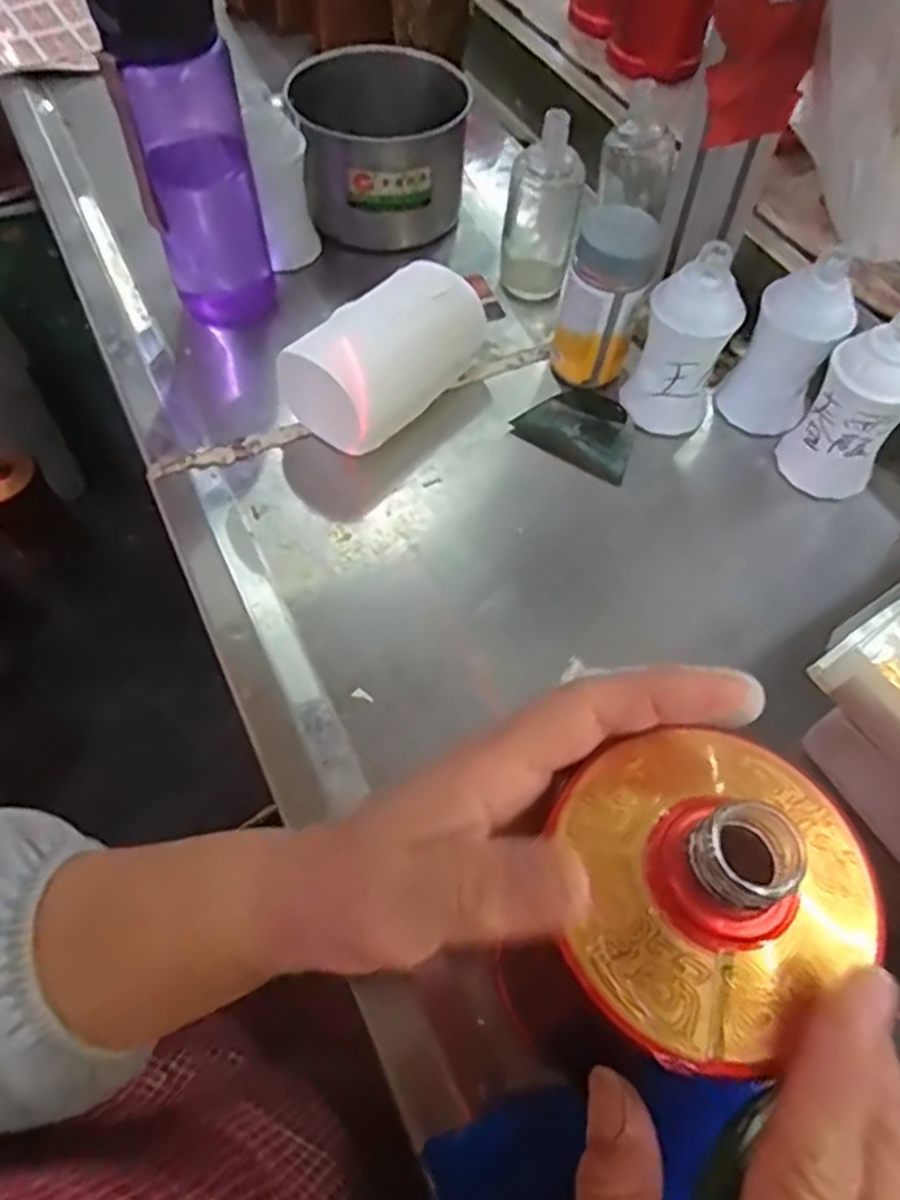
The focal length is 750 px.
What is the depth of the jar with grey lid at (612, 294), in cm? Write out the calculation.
Edge pixels: (630, 206), (579, 387)
Actual size ≈ 12.5 cm
Size in the image = sqrt((630 - 579)^2 + (387 - 206)^2) = 188 px
Distance from the camera = focal length * actual size / size in the image = 750 * 12.5 / 188 = 49.9 cm
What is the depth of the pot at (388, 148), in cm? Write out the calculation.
Edge pixels: (376, 45), (376, 252)
Actual size ≈ 16.4 cm
Size in the image = 252 - 45 = 207 px
Distance from the camera = focal length * actual size / size in the image = 750 * 16.4 / 207 = 59.4 cm
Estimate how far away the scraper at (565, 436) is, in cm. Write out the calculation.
Edge pixels: (511, 420), (624, 474)
Actual size ≈ 8.6 cm
Size in the image = sqrt((624 - 511)^2 + (474 - 420)^2) = 125 px
Distance from the camera = focal length * actual size / size in the image = 750 * 8.6 / 125 = 51.6 cm
